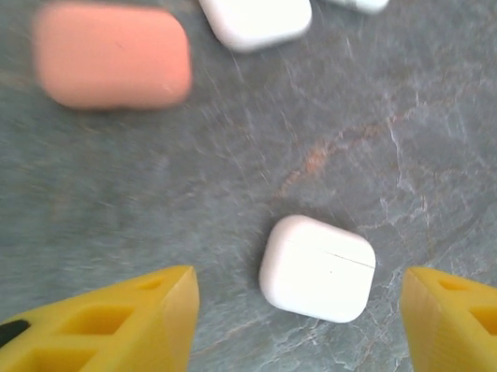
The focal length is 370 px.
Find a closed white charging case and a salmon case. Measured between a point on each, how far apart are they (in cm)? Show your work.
Closed white charging case: at (317, 268), depth ≈ 17.4 cm
Salmon case: at (113, 54), depth ≈ 15.0 cm
Gap in the image plane ≈ 12.8 cm
Depth gap = 17.4 − 15.0 = 2.4 cm
Distance = √(gap in the image plane² + depth gap²) = √(12.8² + 2.4²) = 13.0 cm
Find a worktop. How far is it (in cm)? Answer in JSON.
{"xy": [487, 129], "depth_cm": 28.4}
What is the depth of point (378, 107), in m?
0.24
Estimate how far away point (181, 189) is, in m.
0.17
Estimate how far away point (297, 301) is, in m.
0.17
